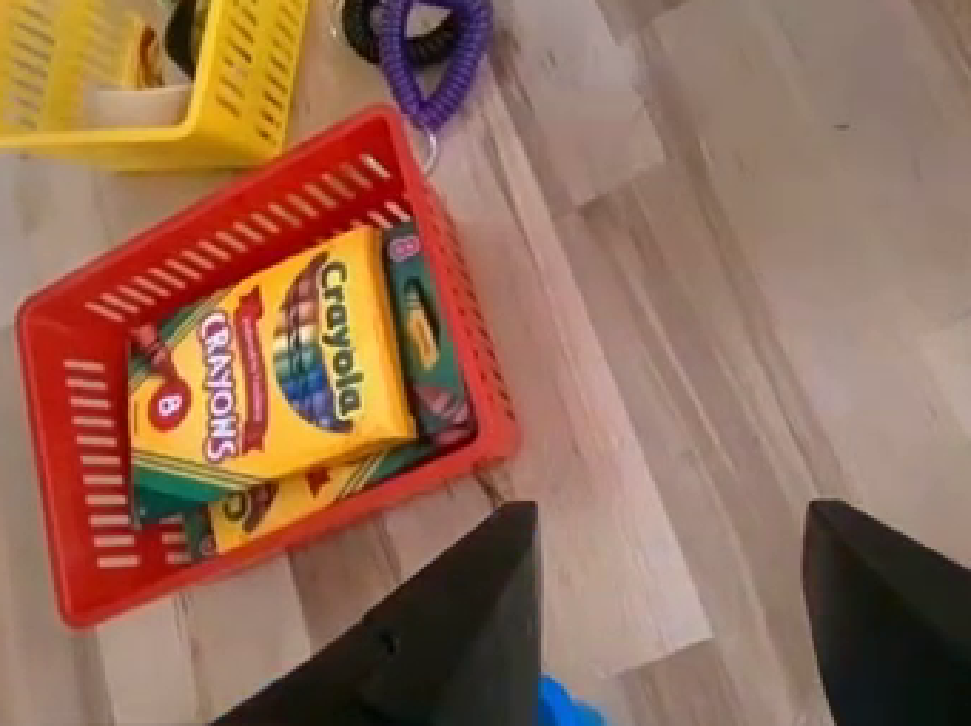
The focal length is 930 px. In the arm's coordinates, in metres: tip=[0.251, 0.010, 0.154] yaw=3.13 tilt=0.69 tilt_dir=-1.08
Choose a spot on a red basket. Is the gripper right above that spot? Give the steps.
Red basket: pixel (345, 180)
Spot straight below the gripper: (866, 576)
Offset right in the image ~ -0.145 m
Offset up in the image ~ 0.122 m
Image right, in the arm's axes = (cos(yaw), sin(yaw)) = (cos(3.13), sin(3.13)) = (-1.000, 0.012)
Image up, in the arm's axes = (-sin(yaw), cos(yaw)) = (-0.012, -1.000)
Move = offset right * image right + offset up * image up = -0.145 * (-1.000, 0.012) + 0.122 * (-0.012, -1.000) = (0.144, -0.124) m
New position = tip + move = (0.251, 0.010) + (0.144, -0.124) = (0.395, -0.114) m
Distance to move = sqrt(0.144**2 + (-0.124)**2) = 0.190 m
Lined up (within 0.02 m)? 0.190 >= 0.02, so no
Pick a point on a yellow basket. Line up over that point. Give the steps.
Yellow basket: pixel (55, 46)
Spot straight below the gripper: (866, 576)
Offset right in the image ~ -0.291 m
Offset up in the image ~ 0.206 m
Image right, in the arm's axes = (cos(yaw), sin(yaw)) = (cos(3.13), sin(3.13)) = (-1.000, 0.012)
Image up, in the arm's axes = (-sin(yaw), cos(yaw)) = (-0.012, -1.000)
Move = offset right * image right + offset up * image up = -0.291 * (-1.000, 0.012) + 0.206 * (-0.012, -1.000) = (0.289, -0.209) m
New position = tip + move = (0.251, 0.010) + (0.289, -0.209) = (0.540, -0.199) m
Distance to move = sqrt(0.289**2 + (-0.209)**2) = 0.357 m
Lined up before moving (within 0.02 m)? 0.357 >= 0.02, so no
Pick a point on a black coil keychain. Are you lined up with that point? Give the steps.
Black coil keychain: pixel (428, 46)
Spot straight below the gripper: (866, 576)
Offset right in the image ~ -0.139 m
Offset up in the image ~ 0.188 m
Image right, in the arm's axes = (cos(yaw), sin(yaw)) = (cos(3.13), sin(3.13)) = (-1.000, 0.012)
Image up, in the arm's axes = (-sin(yaw), cos(yaw)) = (-0.012, -1.000)
Move = offset right * image right + offset up * image up = -0.139 * (-1.000, 0.012) + 0.188 * (-0.012, -1.000) = (0.137, -0.190) m
New position = tip + move = (0.251, 0.010) + (0.137, -0.190) = (0.388, -0.180) m
Distance to move = sqrt(0.137**2 + (-0.190)**2) = 0.234 m
Lined up (within 0.02 m)? 0.234 >= 0.02, so no
